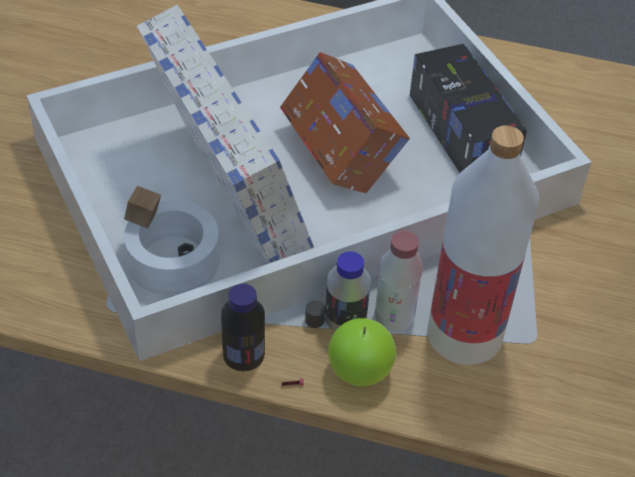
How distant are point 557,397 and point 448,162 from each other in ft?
1.244

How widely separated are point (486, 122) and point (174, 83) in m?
0.408

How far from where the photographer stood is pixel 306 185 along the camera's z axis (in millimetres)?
1476

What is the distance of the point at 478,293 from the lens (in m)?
1.204

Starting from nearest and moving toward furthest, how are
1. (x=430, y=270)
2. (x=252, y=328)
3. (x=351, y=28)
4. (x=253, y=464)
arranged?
(x=252, y=328) < (x=430, y=270) < (x=351, y=28) < (x=253, y=464)

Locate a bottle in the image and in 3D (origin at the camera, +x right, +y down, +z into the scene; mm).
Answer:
[482,251], at (167, 14, 1156)

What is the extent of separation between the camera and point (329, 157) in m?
1.436

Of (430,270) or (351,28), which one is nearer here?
(430,270)

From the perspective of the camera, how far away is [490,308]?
122.4cm

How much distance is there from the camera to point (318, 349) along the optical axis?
1305mm

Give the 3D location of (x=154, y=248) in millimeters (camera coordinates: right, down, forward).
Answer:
(-199, 13, 1394)

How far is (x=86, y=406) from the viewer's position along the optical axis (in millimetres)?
2042

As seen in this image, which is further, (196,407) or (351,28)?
(196,407)

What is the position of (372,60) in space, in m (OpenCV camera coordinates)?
(0.080, -0.258, 1.651)

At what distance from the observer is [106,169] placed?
4.864 feet

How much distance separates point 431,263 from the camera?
4.583 feet

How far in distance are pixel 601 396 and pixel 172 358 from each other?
484 millimetres

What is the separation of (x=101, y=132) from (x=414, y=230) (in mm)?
460
